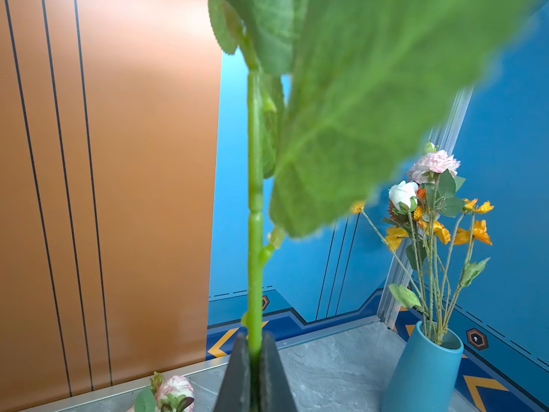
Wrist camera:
For point (177, 100) and point (520, 140), which is farther from the camera?
point (520, 140)
Estimate the camera's range to point (528, 63). [millimetres] Number only.
564
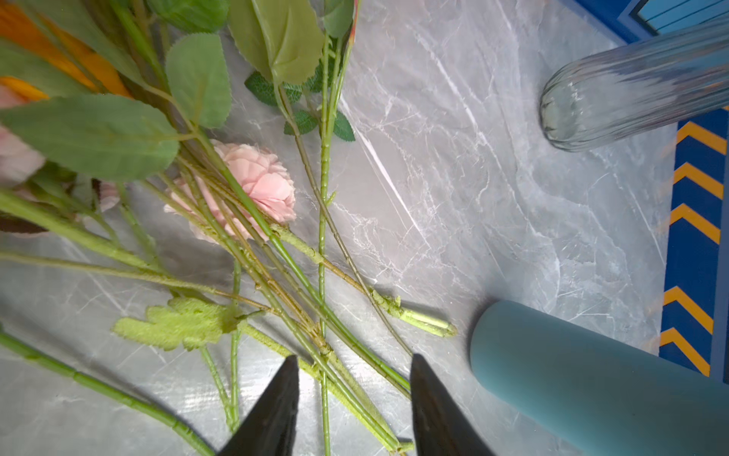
For point (557, 203) and point (343, 306), which is farther from the camera?
point (557, 203)
Estimate the camera's range to point (429, 246). [millimetres] Number only.
267
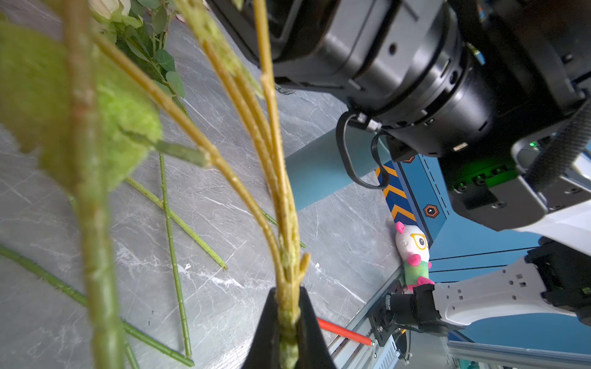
For point (495, 190) and point (311, 212), which is farther from the camera?
point (311, 212)
Estimate the camera's range to point (373, 192). [millimetres] Number only.
714
